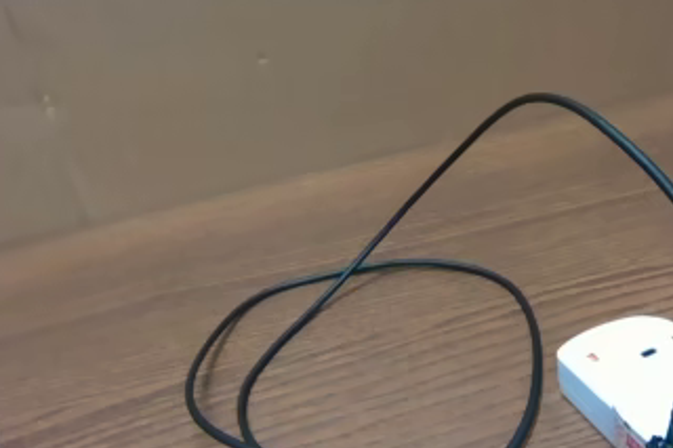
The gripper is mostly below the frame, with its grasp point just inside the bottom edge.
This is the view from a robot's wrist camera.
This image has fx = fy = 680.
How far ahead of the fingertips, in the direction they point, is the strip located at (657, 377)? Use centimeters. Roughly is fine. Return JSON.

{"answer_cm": 17}

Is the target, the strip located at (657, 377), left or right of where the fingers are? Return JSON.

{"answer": "right"}

